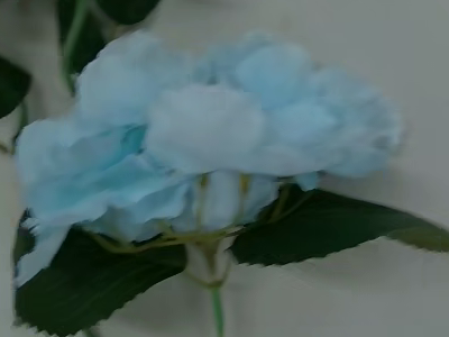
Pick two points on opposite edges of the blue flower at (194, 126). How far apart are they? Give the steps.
True size ≈ 14.5 cm
Edges: (20, 174), (361, 82)
Size in the image = √((361 − 20)² + (174 − 82)²) = 353 px
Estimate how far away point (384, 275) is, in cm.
21.4
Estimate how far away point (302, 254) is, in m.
0.152
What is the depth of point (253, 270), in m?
0.234
